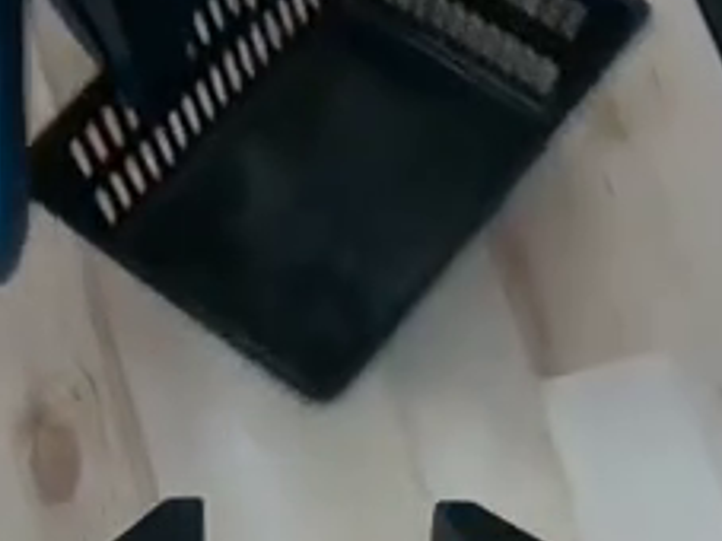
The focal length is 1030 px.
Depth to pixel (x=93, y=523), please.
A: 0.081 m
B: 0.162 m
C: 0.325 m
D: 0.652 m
C
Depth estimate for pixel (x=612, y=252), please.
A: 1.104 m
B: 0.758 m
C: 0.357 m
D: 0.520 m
C
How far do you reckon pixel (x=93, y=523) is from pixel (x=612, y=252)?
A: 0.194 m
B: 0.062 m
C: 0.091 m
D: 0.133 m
A
